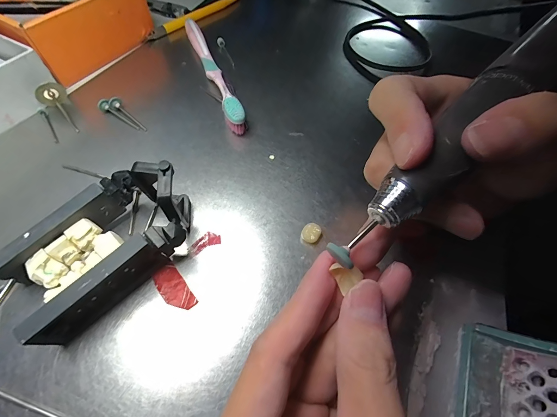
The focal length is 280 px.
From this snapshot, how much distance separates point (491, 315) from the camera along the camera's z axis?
0.508ft

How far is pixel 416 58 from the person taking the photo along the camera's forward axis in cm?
28.1

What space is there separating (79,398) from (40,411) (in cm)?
1.5

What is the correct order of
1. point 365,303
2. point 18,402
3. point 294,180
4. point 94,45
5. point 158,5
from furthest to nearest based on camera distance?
1. point 158,5
2. point 94,45
3. point 294,180
4. point 18,402
5. point 365,303

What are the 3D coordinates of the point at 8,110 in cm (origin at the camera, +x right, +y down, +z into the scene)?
(-20.9, -7.6, 21.3)

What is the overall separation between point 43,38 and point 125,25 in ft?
0.254

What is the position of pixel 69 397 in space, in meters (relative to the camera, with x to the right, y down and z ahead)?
(-0.097, 0.087, 0.127)

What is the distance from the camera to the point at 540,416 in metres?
0.117

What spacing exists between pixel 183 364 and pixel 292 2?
0.444 metres

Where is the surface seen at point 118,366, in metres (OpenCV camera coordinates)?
(-0.078, 0.077, 0.135)

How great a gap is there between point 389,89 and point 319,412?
128mm

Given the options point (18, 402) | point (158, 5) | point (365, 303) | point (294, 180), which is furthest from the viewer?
point (158, 5)

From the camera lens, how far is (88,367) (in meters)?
0.135

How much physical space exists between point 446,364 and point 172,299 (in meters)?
0.148

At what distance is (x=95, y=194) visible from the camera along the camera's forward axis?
147 mm

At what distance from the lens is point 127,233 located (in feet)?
0.561

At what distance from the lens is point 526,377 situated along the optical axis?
128mm

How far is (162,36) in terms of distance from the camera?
30.0cm

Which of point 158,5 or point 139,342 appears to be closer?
point 139,342

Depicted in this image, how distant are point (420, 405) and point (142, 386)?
0.132 m

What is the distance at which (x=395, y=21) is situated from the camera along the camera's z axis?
12.85 inches

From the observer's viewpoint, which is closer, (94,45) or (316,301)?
(316,301)

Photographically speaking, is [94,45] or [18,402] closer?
[18,402]
